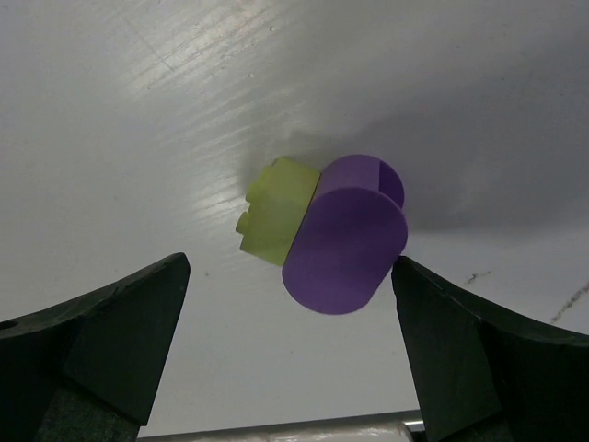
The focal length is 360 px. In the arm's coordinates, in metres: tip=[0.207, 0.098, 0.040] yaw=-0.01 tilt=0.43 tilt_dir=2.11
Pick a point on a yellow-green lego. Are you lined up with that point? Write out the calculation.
Yellow-green lego: pixel (279, 197)
Where the gripper would land: (288, 263)
Gap right in the image ~ -0.004 m
Gap up in the image ~ 0.028 m
Image right, in the arm's axes = (cos(yaw), sin(yaw)) = (cos(-0.01), sin(-0.01)) = (1.000, -0.010)
Image up, in the arm's axes = (-sin(yaw), cos(yaw)) = (0.010, 1.000)
Move = gap right * image right + gap up * image up = -0.004 * (1.000, -0.010) + 0.028 * (0.010, 1.000) = (-0.004, 0.028) m
Goal = tip + move = (0.207, 0.098) + (-0.004, 0.028) = (0.203, 0.126) m
Length of the move = sqrt((-0.004)**2 + 0.028**2) = 0.028 m
Lined up (within 0.02 m)? 0.028 >= 0.02, so no
